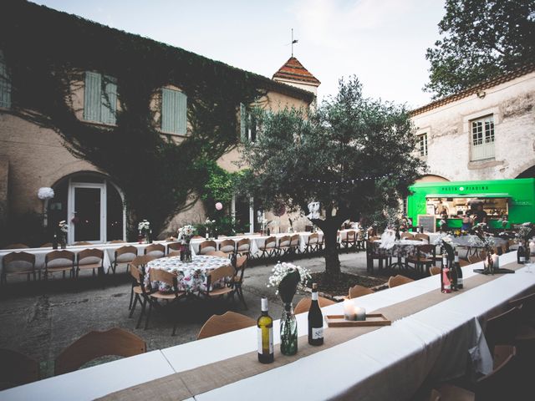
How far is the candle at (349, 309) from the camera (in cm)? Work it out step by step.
Endpoints: (348, 299), (348, 320)
Real size ~ 16.1 cm
Apparent size = 320 - 299 = 21 px
Focal length ~ 280 px
Depth = focal length * real size / apparent size = 280 * 16.1 / 21 = 214.7 cm
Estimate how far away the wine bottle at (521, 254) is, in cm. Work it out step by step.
Endpoints: (521, 242), (521, 264)
Real size ~ 33.1 cm
Apparent size = 264 - 242 = 22 px
Depth = focal length * real size / apparent size = 280 * 33.1 / 22 = 421.3 cm
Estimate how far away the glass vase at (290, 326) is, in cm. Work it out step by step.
Endpoints: (288, 303), (289, 356)
Real size ~ 31.4 cm
Apparent size = sqrt((289 - 288)**2 + (356 - 303)**2) = 53 px
Depth = focal length * real size / apparent size = 280 * 31.4 / 53 = 165.9 cm
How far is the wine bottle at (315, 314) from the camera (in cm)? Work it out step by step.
Endpoints: (314, 283), (316, 346)
Real size ~ 39.7 cm
Apparent size = sqrt((316 - 314)**2 + (346 - 283)**2) = 63 px
Depth = focal length * real size / apparent size = 280 * 39.7 / 63 = 176.4 cm
